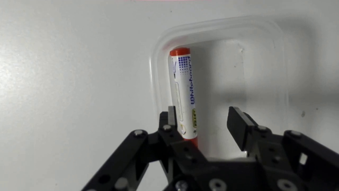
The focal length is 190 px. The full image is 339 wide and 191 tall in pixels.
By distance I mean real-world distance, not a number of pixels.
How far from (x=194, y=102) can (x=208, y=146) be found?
65 mm

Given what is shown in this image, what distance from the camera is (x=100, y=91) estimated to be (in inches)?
8.54

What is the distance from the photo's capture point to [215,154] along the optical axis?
23.7cm

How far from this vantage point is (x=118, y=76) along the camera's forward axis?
0.213m

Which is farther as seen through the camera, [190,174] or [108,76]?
[108,76]

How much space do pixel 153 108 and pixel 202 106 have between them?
5.5cm

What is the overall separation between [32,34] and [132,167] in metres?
0.190

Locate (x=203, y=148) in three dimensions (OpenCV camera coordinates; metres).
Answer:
(0.042, 0.063, 0.235)

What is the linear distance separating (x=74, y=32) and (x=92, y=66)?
3.8 centimetres

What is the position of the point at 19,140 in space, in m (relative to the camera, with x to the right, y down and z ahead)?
(-0.177, 0.052, 0.229)

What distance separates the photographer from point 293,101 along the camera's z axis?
0.223 meters

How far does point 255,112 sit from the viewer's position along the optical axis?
0.739ft

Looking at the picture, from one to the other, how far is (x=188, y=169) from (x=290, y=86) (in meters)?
0.192

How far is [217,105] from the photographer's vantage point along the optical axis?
0.730 feet

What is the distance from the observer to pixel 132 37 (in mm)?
204

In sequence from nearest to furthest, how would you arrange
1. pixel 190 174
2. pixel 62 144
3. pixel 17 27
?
pixel 190 174 → pixel 17 27 → pixel 62 144

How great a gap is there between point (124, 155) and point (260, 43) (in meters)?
0.184

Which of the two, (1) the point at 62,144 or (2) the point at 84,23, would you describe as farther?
(1) the point at 62,144

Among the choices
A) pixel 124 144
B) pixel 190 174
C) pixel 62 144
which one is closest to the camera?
pixel 190 174

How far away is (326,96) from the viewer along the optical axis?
223 mm

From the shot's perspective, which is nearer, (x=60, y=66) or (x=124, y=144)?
(x=124, y=144)

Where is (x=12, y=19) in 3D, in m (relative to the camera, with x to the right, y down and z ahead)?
(-0.160, -0.078, 0.198)

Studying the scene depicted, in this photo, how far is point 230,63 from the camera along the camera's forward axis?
212 mm
